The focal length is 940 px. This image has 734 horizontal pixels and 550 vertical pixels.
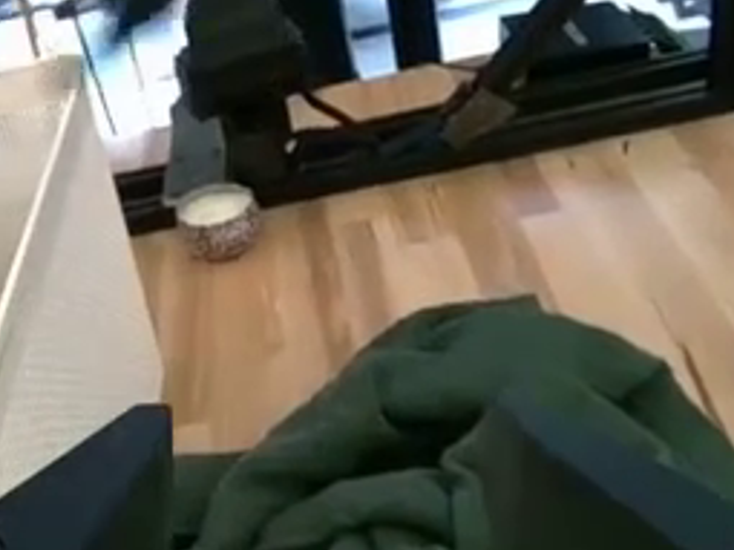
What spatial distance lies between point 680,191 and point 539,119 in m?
0.134

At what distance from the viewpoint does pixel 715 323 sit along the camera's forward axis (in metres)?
0.595

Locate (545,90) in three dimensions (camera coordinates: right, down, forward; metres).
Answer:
(0.145, -0.154, 0.816)

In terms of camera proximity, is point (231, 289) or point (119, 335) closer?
point (119, 335)

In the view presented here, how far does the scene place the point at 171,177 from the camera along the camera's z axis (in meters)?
0.764

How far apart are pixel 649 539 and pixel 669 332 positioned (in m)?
0.546

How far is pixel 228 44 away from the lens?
670mm

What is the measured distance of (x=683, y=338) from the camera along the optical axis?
1.936 feet

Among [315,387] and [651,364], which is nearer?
[651,364]

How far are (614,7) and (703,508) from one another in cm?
90.0

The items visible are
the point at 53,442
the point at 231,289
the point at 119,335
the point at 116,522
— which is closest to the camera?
the point at 116,522

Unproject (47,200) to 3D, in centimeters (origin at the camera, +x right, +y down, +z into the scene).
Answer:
(-14.1, -3.3, 39.5)

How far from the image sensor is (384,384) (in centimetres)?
40.4

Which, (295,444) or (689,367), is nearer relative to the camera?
(295,444)

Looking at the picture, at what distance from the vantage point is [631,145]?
2.521 feet

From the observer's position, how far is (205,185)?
2.439ft

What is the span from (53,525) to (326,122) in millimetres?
797

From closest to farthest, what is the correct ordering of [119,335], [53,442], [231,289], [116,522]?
[116,522]
[53,442]
[119,335]
[231,289]

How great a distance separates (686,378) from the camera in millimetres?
564

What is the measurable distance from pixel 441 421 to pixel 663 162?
425mm

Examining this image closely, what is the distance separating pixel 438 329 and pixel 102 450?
1.176 ft

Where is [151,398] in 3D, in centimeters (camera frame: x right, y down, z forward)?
(-13.3, 7.6, 55.8)

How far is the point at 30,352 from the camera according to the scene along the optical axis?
1.142 feet
